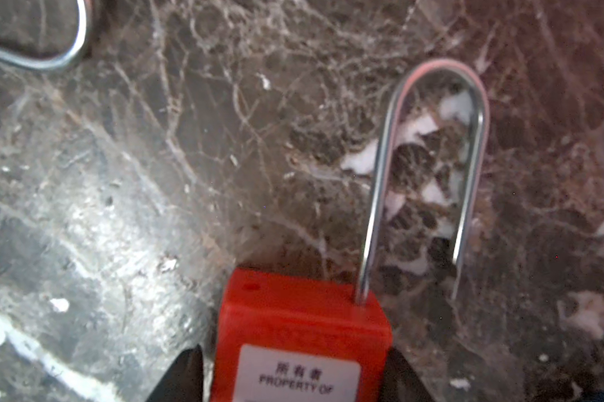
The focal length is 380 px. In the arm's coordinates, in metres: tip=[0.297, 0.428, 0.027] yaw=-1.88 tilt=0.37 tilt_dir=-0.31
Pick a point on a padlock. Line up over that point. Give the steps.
Padlock: at (302, 347)
Where the gripper would land: (280, 368)
Error right in the picture ≈ 0.005 m
Error up in the picture ≈ 0.012 m
Picture right, in the arm's axes = (cos(yaw), sin(yaw)) = (cos(-1.88), sin(-1.88)) = (-0.304, -0.953)
Picture up, in the arm's axes = (-sin(yaw), cos(yaw)) = (0.953, -0.304)
Move = error right × picture right + error up × picture up = 0.005 × (-0.304, -0.953) + 0.012 × (0.953, -0.304) = (0.010, -0.008) m
New position = tip + move = (0.297, 0.428) + (0.010, -0.008) = (0.307, 0.420) m
Distance to move = √(0.010² + (-0.008)²) = 0.013 m
Lined up to begin with (within 0.02 m)? 0.013 < 0.02, so yes
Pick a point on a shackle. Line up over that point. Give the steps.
Shackle: at (452, 67)
Where the gripper would land: (280, 368)
Error right in the picture ≈ 0.043 m
Error up in the picture ≈ 0.069 m
Picture right, in the arm's axes = (cos(yaw), sin(yaw)) = (cos(-1.88), sin(-1.88)) = (-0.304, -0.953)
Picture up, in the arm's axes = (-sin(yaw), cos(yaw)) = (0.953, -0.304)
Move = error right × picture right + error up × picture up = 0.043 × (-0.304, -0.953) + 0.069 × (0.953, -0.304) = (0.053, -0.062) m
New position = tip + move = (0.297, 0.428) + (0.053, -0.062) = (0.350, 0.366) m
Distance to move = √(0.053² + (-0.062)²) = 0.082 m
Lined up to begin with (within 0.02 m)? 0.082 ≥ 0.02, so no
